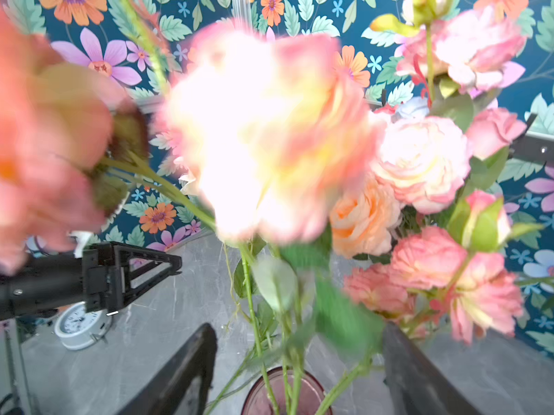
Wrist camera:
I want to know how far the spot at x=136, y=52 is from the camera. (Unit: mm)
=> 556 millimetres from the camera.
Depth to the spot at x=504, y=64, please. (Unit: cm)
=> 14.1 centimetres, roughly.
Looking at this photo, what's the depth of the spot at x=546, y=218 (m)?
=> 0.389 metres.
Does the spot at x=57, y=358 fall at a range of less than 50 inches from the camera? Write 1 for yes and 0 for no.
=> 1
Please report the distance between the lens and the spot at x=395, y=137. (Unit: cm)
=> It's roughly 18.4 centimetres from the lens.
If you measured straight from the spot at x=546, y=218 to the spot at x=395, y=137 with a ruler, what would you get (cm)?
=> roughly 44.8 centimetres
